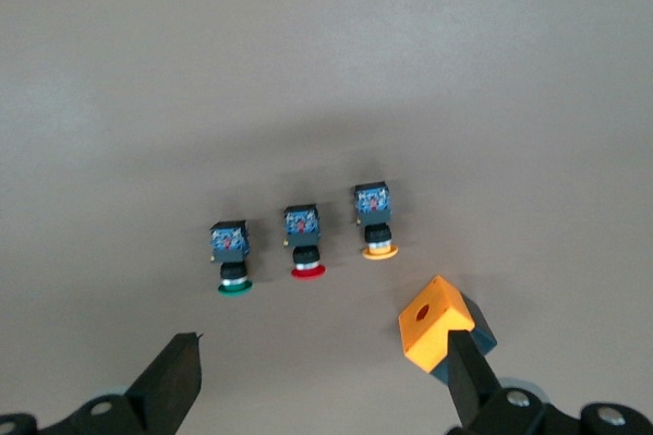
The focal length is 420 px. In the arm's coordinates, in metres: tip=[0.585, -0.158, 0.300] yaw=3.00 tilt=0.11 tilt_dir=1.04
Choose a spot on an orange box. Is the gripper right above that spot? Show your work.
Orange box: pixel (437, 311)
Going straight down, the gripper lands at: (350, 177)
Offset right in the image ~ 0.090 m
Offset up in the image ~ -0.130 m
Image right, in the arm's axes = (cos(yaw), sin(yaw)) = (cos(3.00), sin(3.00)) = (-0.990, 0.141)
Image up, in the arm's axes = (-sin(yaw), cos(yaw)) = (-0.141, -0.990)
Move = offset right * image right + offset up * image up = 0.090 * (-0.990, 0.141) + (-0.130) * (-0.141, -0.990) = (-0.071, 0.141) m
Target = tip + move = (0.585, -0.158) + (-0.071, 0.141) = (0.514, -0.017) m
Distance to move = sqrt((-0.071)**2 + 0.141**2) = 0.158 m
Lined up (within 0.02 m)? 0.158 >= 0.02, so no
